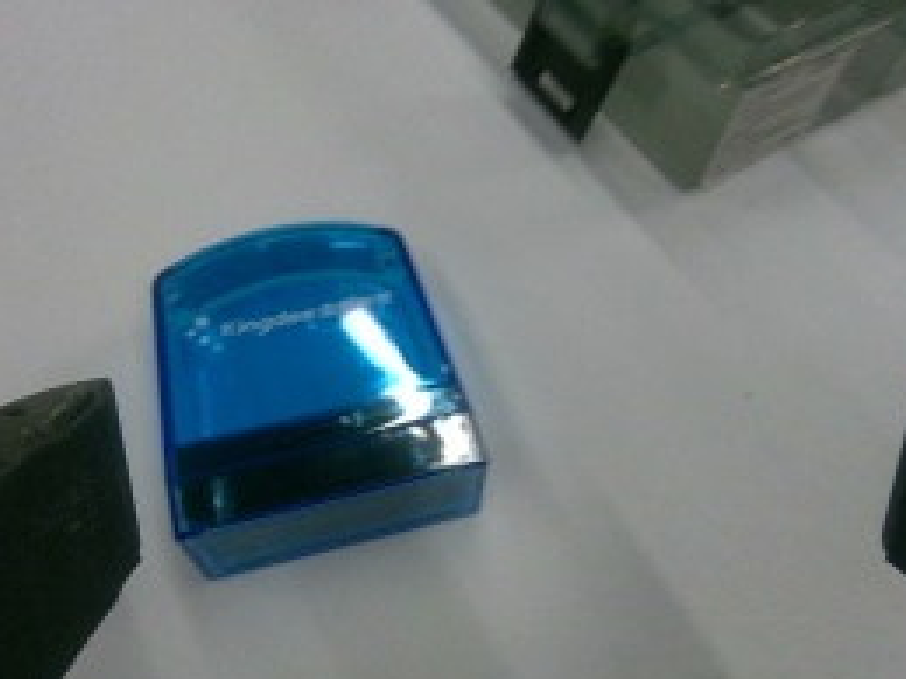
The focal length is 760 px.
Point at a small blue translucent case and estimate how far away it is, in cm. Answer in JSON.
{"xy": [316, 421], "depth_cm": 12.4}
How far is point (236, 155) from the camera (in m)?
0.17
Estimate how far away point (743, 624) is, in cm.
12.7
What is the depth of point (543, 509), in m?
0.14
